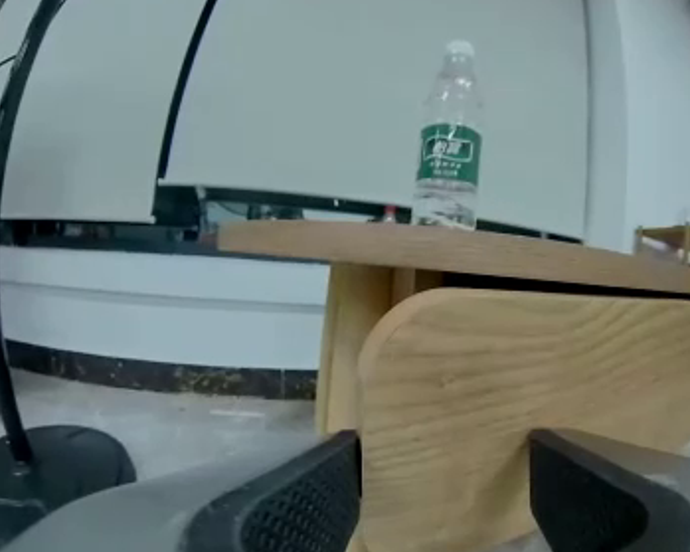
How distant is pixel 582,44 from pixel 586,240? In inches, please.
42.8 inches.
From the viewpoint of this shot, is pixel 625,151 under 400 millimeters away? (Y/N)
N.
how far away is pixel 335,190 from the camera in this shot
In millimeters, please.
1033 millimeters.
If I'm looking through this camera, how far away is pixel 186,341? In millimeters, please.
872 millimeters.
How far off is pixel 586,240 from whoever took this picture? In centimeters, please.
109.8 centimeters.
